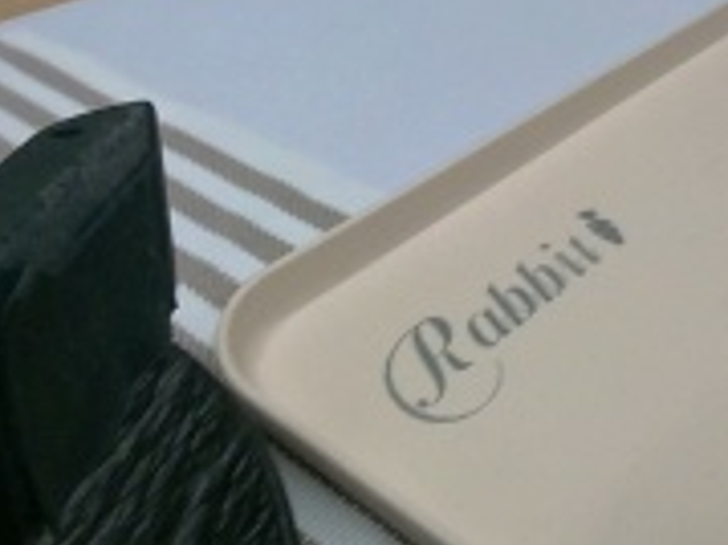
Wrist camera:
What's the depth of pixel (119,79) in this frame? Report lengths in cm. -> ~38.4cm
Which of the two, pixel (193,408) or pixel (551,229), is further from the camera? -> pixel (551,229)
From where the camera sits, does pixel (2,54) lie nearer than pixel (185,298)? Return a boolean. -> false
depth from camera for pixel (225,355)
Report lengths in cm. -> ~22.0cm
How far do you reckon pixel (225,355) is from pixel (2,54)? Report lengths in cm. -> ~26.0cm
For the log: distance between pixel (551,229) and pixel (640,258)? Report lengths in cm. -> ~2.9cm
